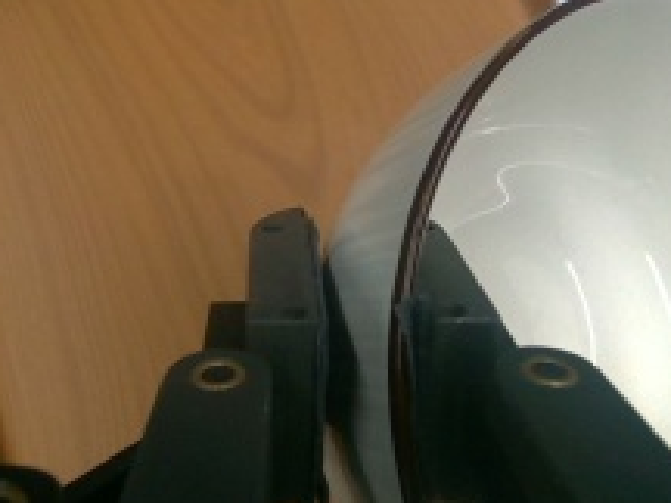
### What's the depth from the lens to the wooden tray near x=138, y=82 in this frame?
26.5 cm

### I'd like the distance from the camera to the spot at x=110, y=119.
26.0 cm

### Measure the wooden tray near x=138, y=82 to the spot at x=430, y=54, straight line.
12.2 cm

